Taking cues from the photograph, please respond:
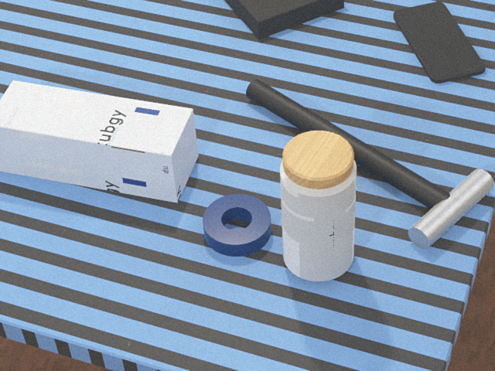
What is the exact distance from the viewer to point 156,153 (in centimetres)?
112.0

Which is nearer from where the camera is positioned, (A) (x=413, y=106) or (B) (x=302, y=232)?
(B) (x=302, y=232)

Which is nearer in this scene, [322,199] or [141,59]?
[322,199]

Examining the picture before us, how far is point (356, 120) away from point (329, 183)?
0.907 feet

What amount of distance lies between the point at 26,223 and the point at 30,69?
0.255 meters

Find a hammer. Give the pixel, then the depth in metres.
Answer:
(387, 168), 1.156 metres

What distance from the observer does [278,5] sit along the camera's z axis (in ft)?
4.441

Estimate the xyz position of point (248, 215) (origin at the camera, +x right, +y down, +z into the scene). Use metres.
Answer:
(0.001, 0.031, 1.135)

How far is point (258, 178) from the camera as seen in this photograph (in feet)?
3.895

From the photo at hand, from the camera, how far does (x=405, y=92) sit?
127.3 centimetres

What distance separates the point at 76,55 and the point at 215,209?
33.6 cm

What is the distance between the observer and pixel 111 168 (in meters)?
1.157

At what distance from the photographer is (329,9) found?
137.7cm

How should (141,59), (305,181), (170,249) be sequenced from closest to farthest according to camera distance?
(305,181) → (170,249) → (141,59)

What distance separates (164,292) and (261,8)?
1.413 ft

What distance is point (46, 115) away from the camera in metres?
1.167

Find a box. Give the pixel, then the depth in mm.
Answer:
(97,141), 1136 mm

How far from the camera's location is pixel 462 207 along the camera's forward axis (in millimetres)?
1117

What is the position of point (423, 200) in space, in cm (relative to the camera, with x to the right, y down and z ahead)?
(18.2, 1.6, 113.3)
